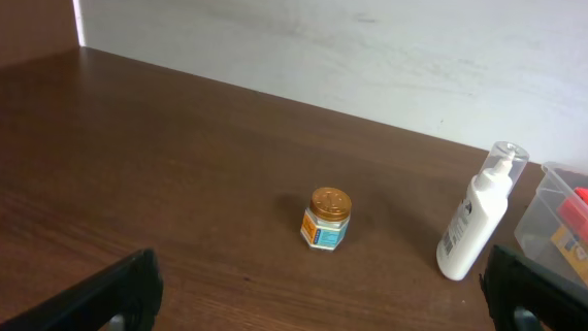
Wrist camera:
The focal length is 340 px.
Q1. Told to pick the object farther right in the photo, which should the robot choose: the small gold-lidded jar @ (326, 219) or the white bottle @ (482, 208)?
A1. The white bottle.

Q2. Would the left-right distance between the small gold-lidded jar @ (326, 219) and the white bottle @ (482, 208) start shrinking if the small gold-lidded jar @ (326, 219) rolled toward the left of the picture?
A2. No.

